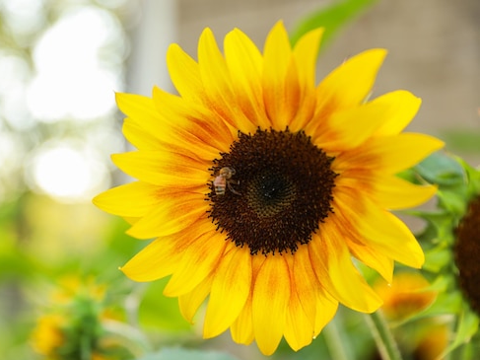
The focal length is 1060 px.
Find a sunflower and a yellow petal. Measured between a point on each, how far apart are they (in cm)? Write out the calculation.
Sunflower: at (268, 184), depth ≈ 47.1 cm
Yellow petal: at (172, 125), depth ≈ 45.1 cm
Offset in the image plane ≈ 4.9 cm
Depth offset = 47.1 - 45.1 = 2.0 cm
Total distance = sqrt(offset in the image plane^2 + depth offset^2) = sqrt(4.9^2 + 2.0^2) = 5.3 cm
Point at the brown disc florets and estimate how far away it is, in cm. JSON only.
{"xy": [271, 190], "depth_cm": 47.1}
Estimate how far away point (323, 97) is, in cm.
42.9
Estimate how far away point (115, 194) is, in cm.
45.5
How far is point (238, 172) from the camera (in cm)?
46.5
